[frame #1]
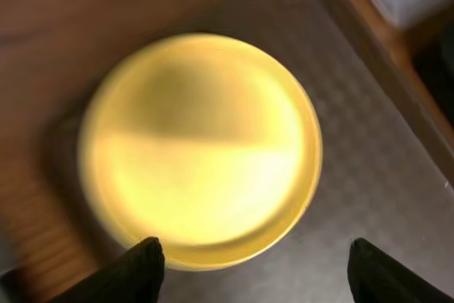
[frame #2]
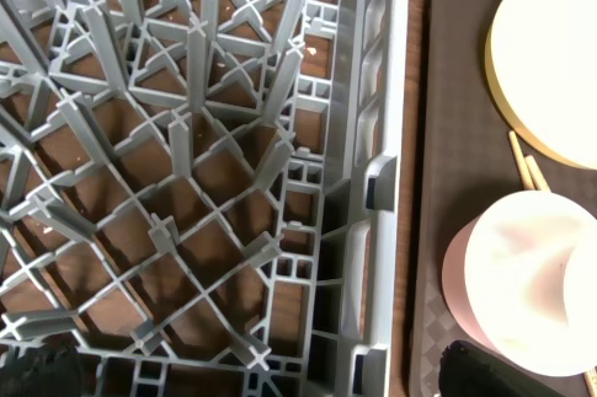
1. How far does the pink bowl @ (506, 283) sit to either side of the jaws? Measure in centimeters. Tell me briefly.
Maybe 15.0cm right.
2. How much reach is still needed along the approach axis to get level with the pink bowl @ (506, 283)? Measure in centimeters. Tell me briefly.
12.7cm along the approach axis.
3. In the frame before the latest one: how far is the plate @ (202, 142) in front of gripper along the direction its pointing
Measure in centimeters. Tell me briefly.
Roughly 14.8cm.
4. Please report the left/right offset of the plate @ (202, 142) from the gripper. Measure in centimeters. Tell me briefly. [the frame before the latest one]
That's 4.2cm left.
